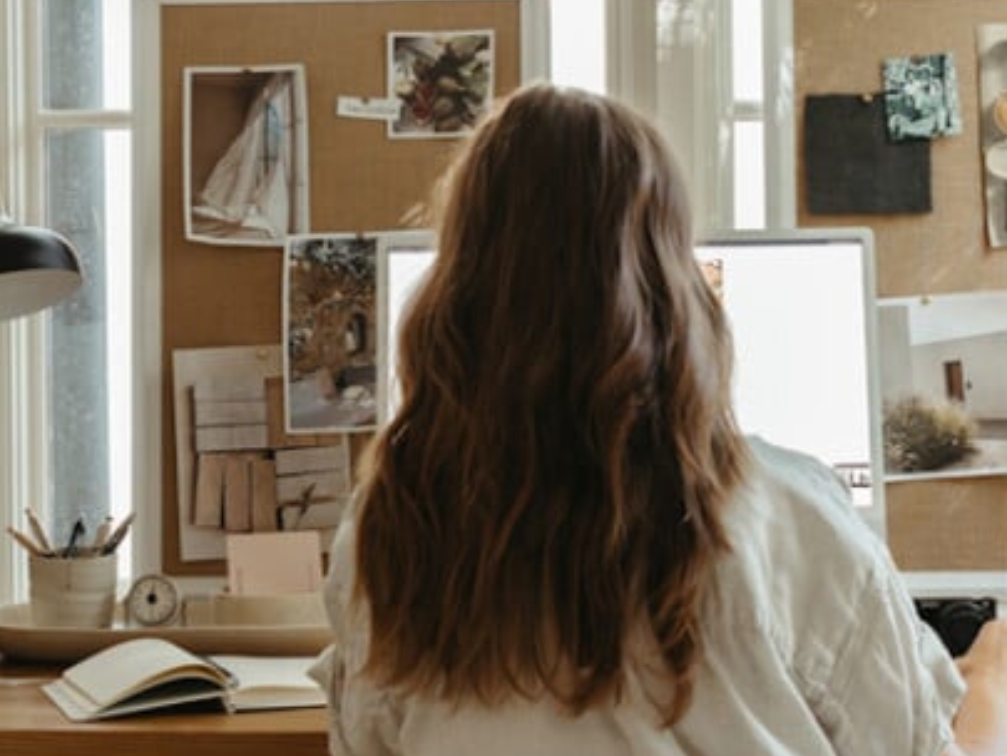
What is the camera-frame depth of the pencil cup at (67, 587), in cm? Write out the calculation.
Edges: (28, 591), (117, 591)
Actual size across the line of sight ≈ 10.0 cm
Size in pixels = 117 − 28 = 89 px
Focal length ≈ 2150 px
Distance from the camera = focal length × actual size ÷ size in pixels = 2150 × 10.0 ÷ 89 = 241.6 cm
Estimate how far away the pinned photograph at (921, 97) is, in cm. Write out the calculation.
Edges: (928, 53), (928, 141)
Actual size across the line of sight ≈ 10.8 cm
Size in pixels = 141 − 53 = 88 px
Distance from the camera = focal length × actual size ÷ size in pixels = 2150 × 10.8 ÷ 88 = 263.9 cm
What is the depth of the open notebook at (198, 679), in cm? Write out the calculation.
Edges: (45, 686), (314, 668)
Actual size across the line of sight ≈ 26.2 cm
Size in pixels = √((314 − 45)² + (686 − 668)²) = 270 px
Distance from the camera = focal length × actual size ÷ size in pixels = 2150 × 26.2 ÷ 270 = 208.6 cm
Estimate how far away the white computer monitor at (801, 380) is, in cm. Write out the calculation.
Edges: (864, 230), (877, 529)
Actual size across the line of sight ≈ 33.8 cm
Size in pixels = √((877 − 864)² + (529 − 230)²) = 299 px
Distance from the camera = focal length × actual size ÷ size in pixels = 2150 × 33.8 ÷ 299 = 243.0 cm
